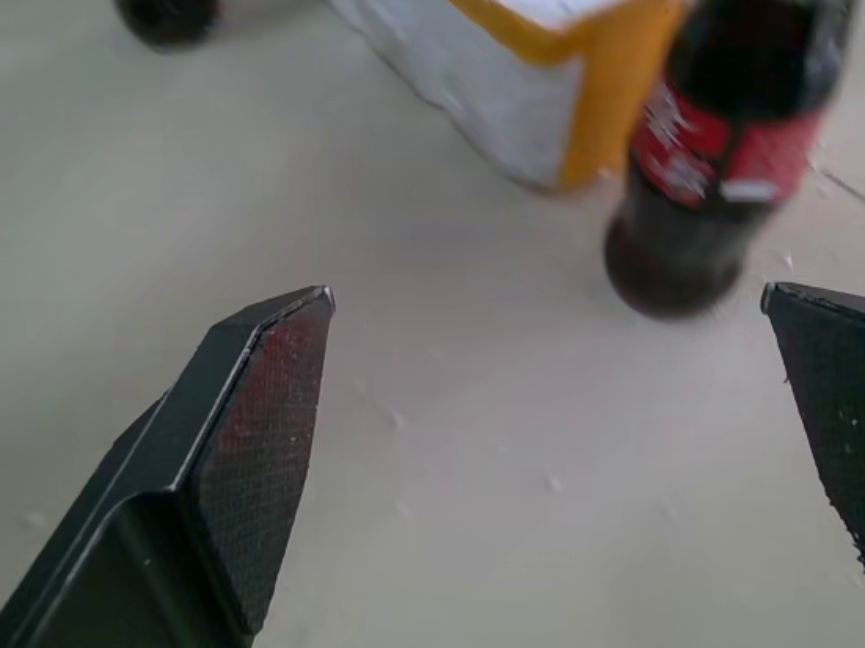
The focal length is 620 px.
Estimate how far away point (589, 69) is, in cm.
22.7
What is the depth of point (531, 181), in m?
0.300
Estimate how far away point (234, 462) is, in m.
0.065
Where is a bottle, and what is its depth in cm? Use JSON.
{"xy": [724, 134], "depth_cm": 18.3}
